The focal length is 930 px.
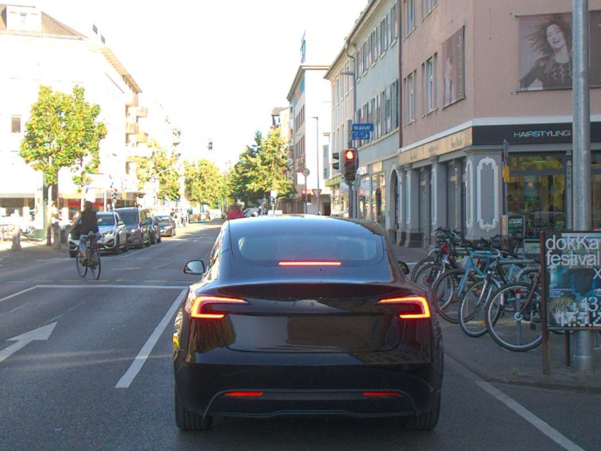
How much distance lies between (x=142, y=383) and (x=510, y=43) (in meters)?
21.4

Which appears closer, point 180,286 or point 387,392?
point 387,392

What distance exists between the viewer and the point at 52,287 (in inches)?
745

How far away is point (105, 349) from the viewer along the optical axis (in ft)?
33.4

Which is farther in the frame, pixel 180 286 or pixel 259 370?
pixel 180 286

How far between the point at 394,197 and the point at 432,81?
969cm

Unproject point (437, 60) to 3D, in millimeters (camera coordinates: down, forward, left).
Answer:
(-5589, 32991, -4845)

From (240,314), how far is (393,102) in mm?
37355

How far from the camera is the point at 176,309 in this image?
1432 cm

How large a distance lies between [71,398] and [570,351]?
16.0ft

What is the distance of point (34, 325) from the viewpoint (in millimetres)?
12595

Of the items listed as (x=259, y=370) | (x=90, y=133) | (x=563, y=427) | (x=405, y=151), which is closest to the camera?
(x=259, y=370)

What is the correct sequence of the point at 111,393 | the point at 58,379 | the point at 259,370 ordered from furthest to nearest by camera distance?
the point at 58,379
the point at 111,393
the point at 259,370

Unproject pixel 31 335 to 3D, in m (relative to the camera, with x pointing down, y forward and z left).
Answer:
(1.30, 11.47, 3.35)

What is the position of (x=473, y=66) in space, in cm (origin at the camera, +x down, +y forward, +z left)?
(-450, 2762, -514)

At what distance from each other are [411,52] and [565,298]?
2958 cm

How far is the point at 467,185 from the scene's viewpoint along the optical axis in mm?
27973

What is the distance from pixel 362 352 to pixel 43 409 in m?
2.84

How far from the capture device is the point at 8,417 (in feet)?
22.9

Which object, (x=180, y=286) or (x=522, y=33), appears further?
(x=522, y=33)

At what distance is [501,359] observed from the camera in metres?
9.48

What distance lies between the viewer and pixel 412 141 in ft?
123

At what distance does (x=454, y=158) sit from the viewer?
30.4m
